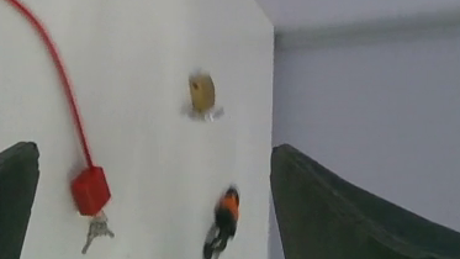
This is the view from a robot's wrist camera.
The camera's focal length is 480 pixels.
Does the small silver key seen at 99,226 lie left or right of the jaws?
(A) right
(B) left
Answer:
B
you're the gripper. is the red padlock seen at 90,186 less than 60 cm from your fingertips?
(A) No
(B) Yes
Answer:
B
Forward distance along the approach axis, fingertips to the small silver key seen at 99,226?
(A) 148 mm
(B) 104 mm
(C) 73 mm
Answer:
B
